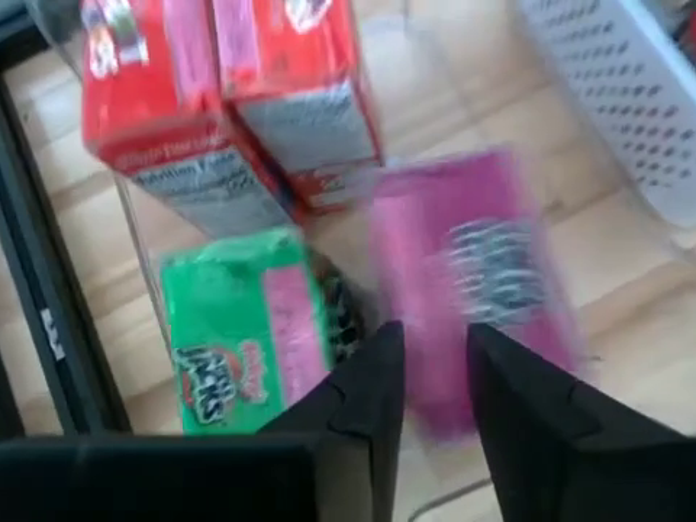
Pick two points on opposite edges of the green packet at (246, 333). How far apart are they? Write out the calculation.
Physical size ≈ 4.1 cm
Edge pixels: (171, 350), (326, 315)
Apparent size = √((326 − 171)² + (350 − 315)²) = 159 px
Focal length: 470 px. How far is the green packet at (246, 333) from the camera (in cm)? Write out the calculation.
Depth = focal length × physical size ÷ apparent size = 470 × 4.1 ÷ 159 = 12.1 cm
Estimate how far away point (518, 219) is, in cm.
14.3
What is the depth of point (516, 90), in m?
0.261
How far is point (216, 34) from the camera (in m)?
0.138
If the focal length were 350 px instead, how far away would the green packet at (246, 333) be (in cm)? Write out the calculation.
Depth = focal length × physical size ÷ apparent size = 350 × 4.1 ÷ 159 = 9.0 cm
